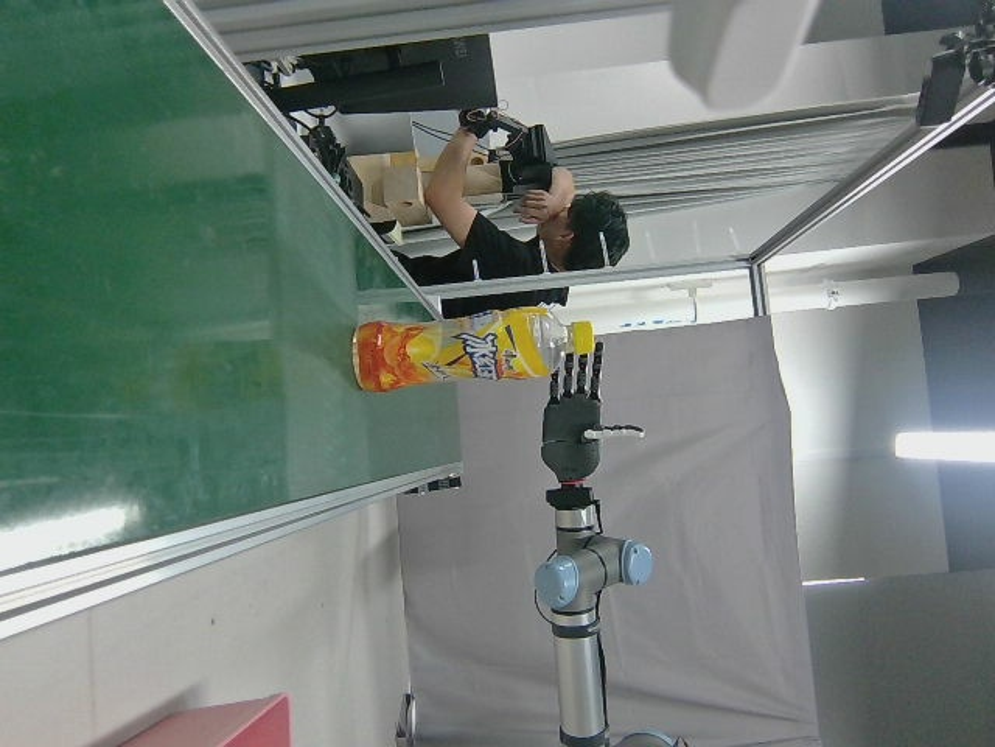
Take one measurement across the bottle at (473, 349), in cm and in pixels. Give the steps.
Real size ≈ 5.9 cm
Opposite edges: (470, 317), (476, 377)
Apparent size = √((476 - 470)² + (377 - 317)²) = 60 px
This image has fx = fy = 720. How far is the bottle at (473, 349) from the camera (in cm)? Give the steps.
Distance from the camera = focal length × real size / apparent size = 720 × 5.9 / 60 = 70.8 cm
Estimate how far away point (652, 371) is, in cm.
168.9
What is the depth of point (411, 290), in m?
1.01
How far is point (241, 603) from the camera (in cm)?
82.6
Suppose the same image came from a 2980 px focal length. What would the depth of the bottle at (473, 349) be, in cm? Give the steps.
Distance from the camera = focal length × real size / apparent size = 2980 × 5.9 / 60 = 293.0 cm
